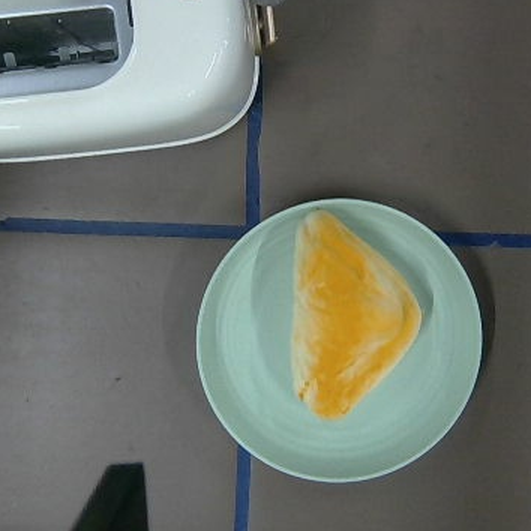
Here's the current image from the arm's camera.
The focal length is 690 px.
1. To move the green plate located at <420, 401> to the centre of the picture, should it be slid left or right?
left
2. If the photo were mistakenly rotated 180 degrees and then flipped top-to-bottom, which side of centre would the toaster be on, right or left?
right
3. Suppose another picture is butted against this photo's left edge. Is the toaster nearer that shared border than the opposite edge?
yes
